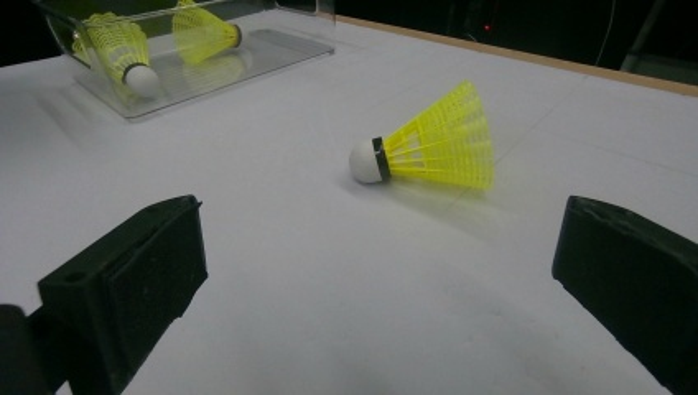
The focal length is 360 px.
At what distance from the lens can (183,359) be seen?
0.141 metres

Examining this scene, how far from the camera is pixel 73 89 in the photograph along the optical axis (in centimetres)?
35.3

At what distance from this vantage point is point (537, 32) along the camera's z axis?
4.634 feet

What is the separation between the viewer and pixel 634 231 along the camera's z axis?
0.070m

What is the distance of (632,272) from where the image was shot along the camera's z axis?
70 millimetres

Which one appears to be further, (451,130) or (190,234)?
(451,130)

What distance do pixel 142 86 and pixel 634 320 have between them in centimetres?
33.9

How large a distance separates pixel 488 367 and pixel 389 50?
388 mm

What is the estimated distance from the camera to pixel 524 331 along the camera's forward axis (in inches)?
5.86

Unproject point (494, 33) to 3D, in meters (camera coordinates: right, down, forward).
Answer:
(0.643, -0.720, 1.565)

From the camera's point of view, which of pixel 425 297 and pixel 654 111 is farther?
pixel 654 111

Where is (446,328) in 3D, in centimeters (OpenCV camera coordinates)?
(4.2, 5.5, 15.1)

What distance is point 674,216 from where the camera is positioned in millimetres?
202

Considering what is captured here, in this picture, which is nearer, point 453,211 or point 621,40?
point 453,211

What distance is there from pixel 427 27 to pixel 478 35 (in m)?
0.371

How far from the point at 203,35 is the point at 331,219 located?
218 mm

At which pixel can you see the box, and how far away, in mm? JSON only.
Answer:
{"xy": [272, 50], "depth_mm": 381}

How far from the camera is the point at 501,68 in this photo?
0.385 meters
